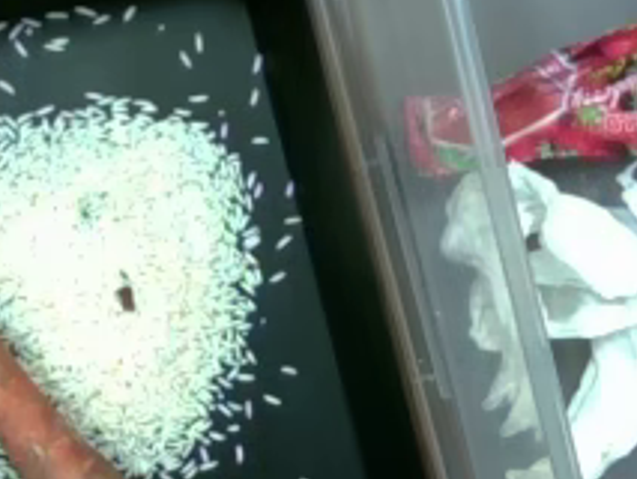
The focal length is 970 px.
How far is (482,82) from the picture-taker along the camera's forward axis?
28.8 cm

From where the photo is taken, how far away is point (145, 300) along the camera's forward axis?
1.161 ft

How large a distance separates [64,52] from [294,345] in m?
0.137

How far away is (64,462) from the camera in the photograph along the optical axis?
31.6 centimetres

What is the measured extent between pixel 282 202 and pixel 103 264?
7.2 centimetres

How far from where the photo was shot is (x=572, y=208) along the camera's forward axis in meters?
0.372

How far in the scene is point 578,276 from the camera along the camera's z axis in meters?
0.366

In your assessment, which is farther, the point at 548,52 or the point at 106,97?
the point at 548,52

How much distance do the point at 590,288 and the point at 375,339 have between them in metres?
0.084

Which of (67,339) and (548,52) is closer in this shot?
(67,339)

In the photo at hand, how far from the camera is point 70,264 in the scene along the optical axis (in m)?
0.348

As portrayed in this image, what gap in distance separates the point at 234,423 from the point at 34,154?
12.2 cm

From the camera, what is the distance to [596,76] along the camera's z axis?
39.2 cm

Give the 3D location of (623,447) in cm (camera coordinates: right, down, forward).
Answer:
(11.7, 8.0, 37.2)

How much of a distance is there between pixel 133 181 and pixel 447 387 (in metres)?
0.142

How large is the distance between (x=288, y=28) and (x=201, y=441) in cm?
15.4

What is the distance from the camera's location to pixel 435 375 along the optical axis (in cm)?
37.5

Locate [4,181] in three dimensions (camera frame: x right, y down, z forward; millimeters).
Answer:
(-113, -20, 346)

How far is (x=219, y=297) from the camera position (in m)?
0.361

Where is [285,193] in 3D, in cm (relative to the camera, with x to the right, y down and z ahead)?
(-1.3, -1.7, 37.3)
